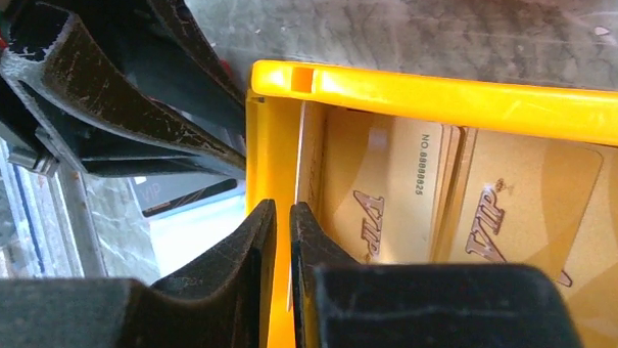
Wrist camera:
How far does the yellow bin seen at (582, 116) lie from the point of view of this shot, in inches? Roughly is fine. ~3 inches
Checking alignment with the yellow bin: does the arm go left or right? right
